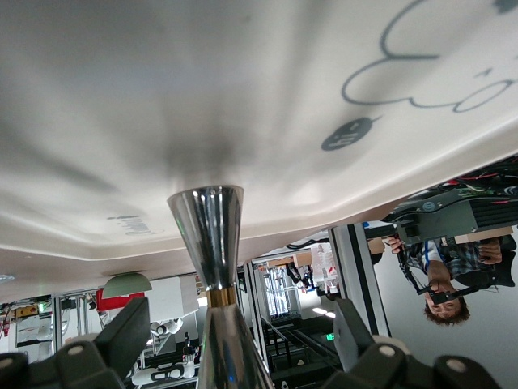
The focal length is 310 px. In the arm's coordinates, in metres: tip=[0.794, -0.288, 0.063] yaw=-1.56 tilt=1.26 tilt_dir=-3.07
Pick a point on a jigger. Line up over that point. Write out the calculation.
Jigger: at (205, 212)
Where the gripper would land: (237, 291)
Error right in the picture: about -0.007 m
Error up in the picture: about 0.024 m
Picture right, in the arm's axes = (cos(yaw), sin(yaw)) = (cos(-1.56), sin(-1.56)) = (0.011, -1.000)
Picture up, in the arm's axes = (-sin(yaw), cos(yaw)) = (1.000, 0.011)
Move = error right * picture right + error up * picture up = -0.007 * (0.011, -1.000) + 0.024 * (1.000, 0.011) = (0.024, 0.007) m
New position = tip + move = (0.794, -0.288) + (0.024, 0.007) = (0.818, -0.281) m
Length of the move = sqrt(0.024^2 + 0.007^2) = 0.025 m
Lined up before moving (within 0.02 m)? 0.025 >= 0.02, so no
